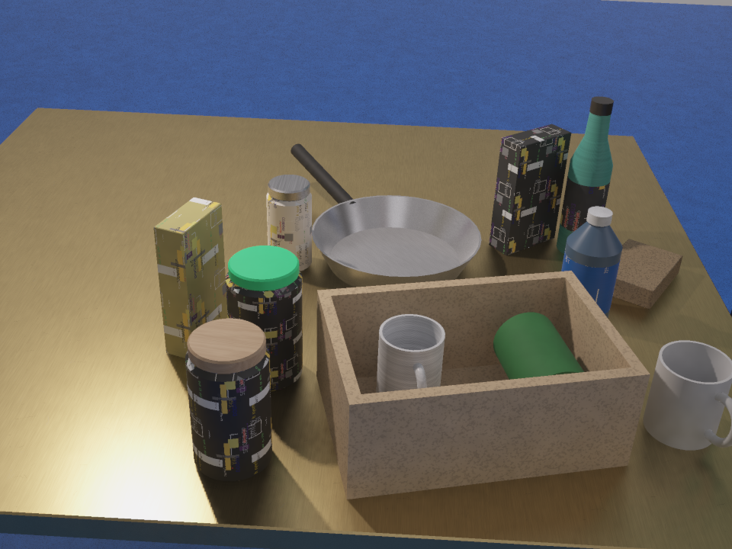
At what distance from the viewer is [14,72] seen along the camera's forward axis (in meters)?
3.799

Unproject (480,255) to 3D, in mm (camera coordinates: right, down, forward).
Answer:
(168, -27, 1315)

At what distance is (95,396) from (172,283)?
153mm

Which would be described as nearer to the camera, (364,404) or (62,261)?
(364,404)

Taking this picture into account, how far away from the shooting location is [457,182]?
1528 millimetres

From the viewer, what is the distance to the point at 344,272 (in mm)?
1209

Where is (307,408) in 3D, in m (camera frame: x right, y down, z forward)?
(-0.065, 0.150, 1.007)

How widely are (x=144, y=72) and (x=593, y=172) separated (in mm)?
2993

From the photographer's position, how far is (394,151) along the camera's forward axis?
163.3cm

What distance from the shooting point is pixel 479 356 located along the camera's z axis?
107.2 cm

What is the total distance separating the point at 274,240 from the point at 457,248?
0.273 m

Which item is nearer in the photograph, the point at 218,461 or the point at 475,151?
the point at 218,461

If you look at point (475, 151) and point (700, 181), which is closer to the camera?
point (475, 151)

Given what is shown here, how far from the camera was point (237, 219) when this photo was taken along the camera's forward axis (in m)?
1.388

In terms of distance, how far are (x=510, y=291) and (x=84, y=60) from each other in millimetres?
3394

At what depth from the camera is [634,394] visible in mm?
892

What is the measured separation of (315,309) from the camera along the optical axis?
117.8cm

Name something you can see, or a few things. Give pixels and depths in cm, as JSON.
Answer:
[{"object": "jar", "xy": [290, 216], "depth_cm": 120.2}, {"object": "box", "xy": [644, 273], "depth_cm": 122.9}]
